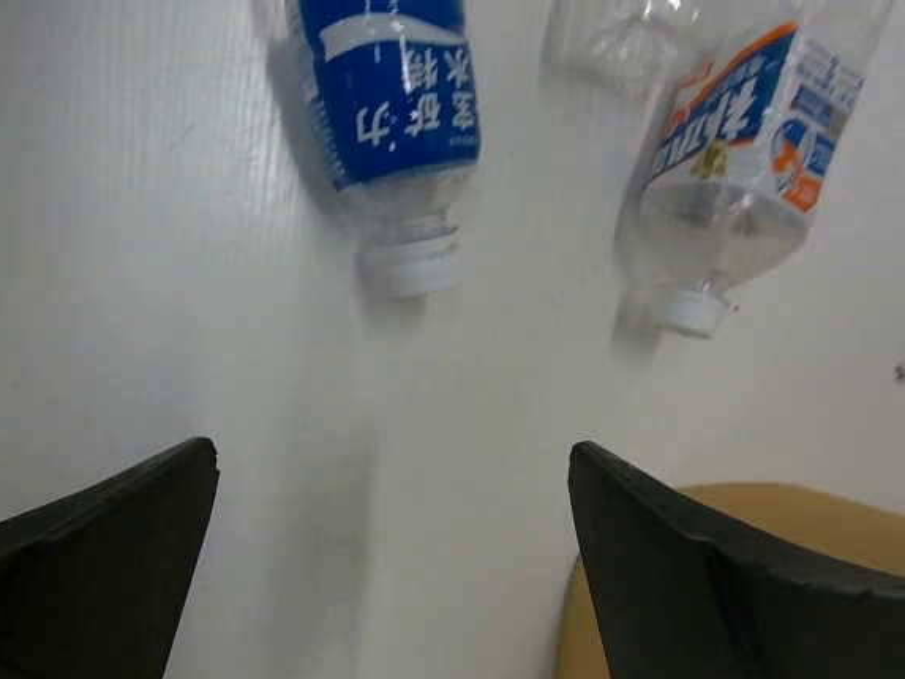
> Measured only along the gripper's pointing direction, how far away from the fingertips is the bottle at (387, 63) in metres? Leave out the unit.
0.124
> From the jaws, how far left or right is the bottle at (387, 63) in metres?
left: 0.003
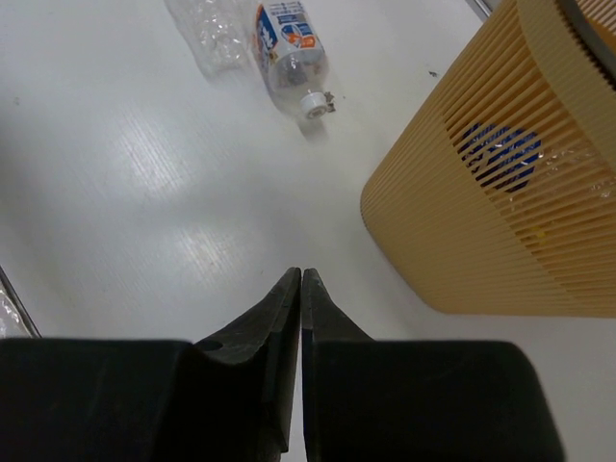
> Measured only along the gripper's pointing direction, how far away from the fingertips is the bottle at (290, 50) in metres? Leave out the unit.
0.324
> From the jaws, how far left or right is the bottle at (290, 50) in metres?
left: 0.025
